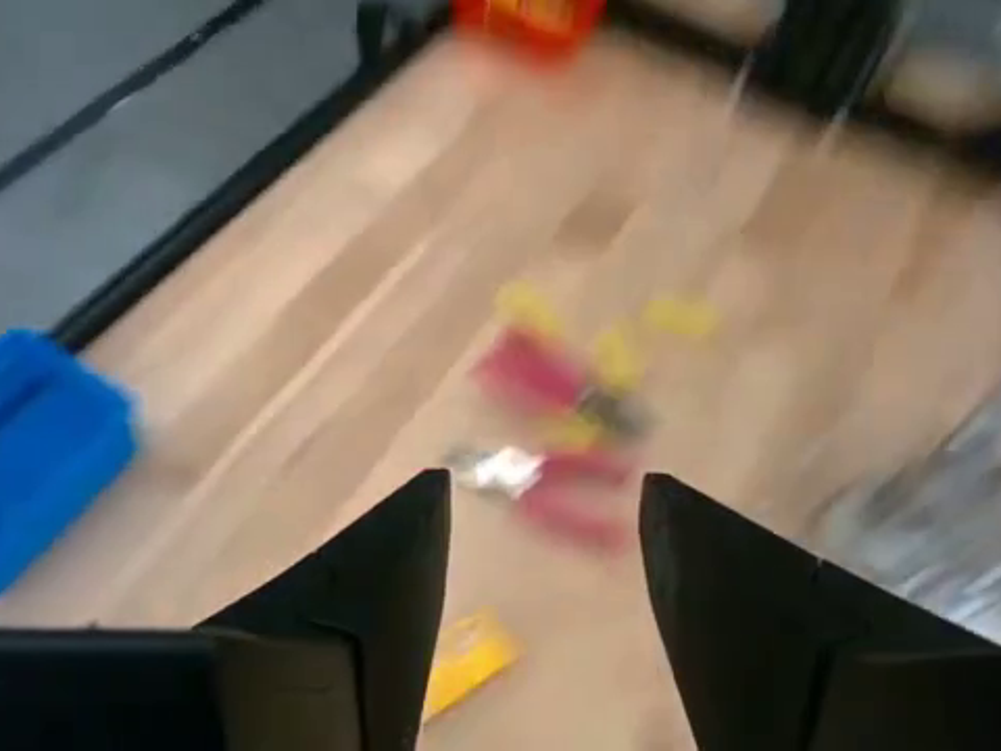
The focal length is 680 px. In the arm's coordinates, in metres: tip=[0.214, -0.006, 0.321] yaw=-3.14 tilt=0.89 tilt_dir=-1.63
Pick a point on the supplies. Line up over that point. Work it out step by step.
Supplies: at (568, 386)
Where the gripper would land: (458, 708)
Offset right in the image ≈ 0.080 m
Offset up in the image ≈ 0.227 m
Image right, in the arm's axes = (cos(yaw), sin(yaw)) = (cos(-3.14), sin(-3.14)) = (-1.000, -0.002)
Image up, in the arm's axes = (-sin(yaw), cos(yaw)) = (0.002, -1.000)
Move = offset right × image right + offset up × image up = 0.080 × (-1.000, -0.002) + 0.227 × (0.002, -1.000) = (-0.080, -0.227) m
Goal = tip + move = (0.214, -0.006) + (-0.080, -0.227) = (0.134, -0.233) m
Distance to move = √((-0.080)² + (-0.227)²) = 0.241 m
Lined up before moving (within 0.02 m)? 0.241 ≥ 0.02, so no
